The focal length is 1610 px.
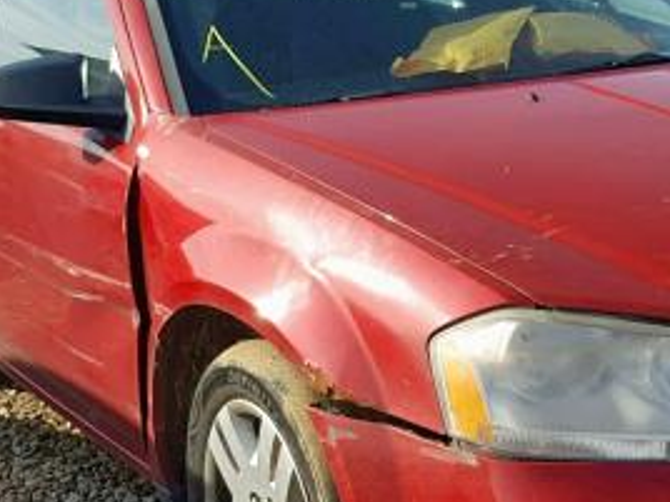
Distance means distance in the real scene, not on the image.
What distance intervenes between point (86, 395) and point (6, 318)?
51cm

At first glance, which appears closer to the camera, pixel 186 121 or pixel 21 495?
pixel 186 121

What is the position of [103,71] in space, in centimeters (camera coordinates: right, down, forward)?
(-51, -40, 363)

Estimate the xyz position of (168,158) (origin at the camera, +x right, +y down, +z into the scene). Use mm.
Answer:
(-339, -189, 3344)

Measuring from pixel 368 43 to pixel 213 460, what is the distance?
3.42 feet

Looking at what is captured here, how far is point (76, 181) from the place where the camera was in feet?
12.1

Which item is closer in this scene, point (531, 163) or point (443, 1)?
point (531, 163)

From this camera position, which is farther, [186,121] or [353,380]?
[186,121]

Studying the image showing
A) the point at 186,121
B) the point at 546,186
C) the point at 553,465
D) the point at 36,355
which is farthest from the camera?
the point at 36,355

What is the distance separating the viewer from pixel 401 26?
375 cm

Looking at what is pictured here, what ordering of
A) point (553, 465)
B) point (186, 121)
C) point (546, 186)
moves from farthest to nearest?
point (186, 121) > point (546, 186) > point (553, 465)

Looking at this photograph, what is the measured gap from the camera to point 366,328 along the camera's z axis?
2.68 meters

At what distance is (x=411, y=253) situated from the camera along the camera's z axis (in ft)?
8.73

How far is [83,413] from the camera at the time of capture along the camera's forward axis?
3.95 meters

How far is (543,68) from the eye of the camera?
3677 mm

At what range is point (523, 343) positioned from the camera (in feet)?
8.17

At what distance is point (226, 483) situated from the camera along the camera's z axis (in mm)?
3221

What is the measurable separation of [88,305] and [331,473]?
1127 mm

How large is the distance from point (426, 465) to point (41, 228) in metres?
1.62

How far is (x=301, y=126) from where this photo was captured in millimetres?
3289

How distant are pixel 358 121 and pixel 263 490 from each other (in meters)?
0.78

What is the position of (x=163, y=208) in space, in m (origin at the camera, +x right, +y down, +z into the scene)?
(-0.35, -0.09, 3.31)

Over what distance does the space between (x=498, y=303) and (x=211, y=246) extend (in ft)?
2.58
